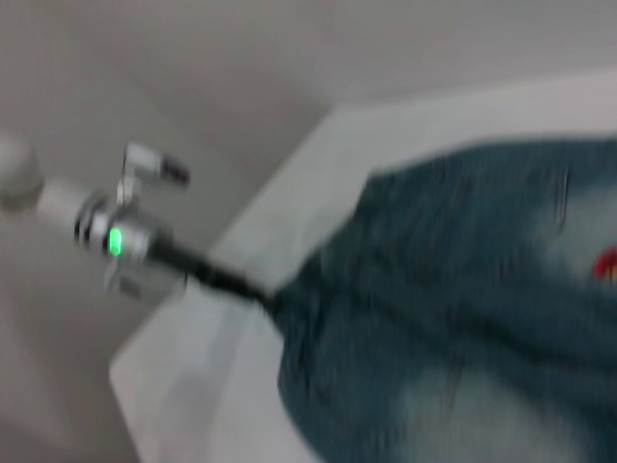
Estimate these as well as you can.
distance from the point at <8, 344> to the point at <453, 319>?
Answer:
My estimate is 120.8 centimeters.
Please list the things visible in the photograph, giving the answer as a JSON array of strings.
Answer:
["robot arm with a gripper", "green indicator light", "blue denim fabric", "white table"]
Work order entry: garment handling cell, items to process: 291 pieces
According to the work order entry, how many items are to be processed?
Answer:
291 pieces
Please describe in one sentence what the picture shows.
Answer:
A blurred view shows a pale robot arm with a glowing green light, its dark gripper reaching to a piece of faded blue denim that lies on a white table.
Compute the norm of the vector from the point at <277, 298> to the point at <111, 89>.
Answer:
It's about 81.3 centimeters.
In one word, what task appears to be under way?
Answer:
Folding
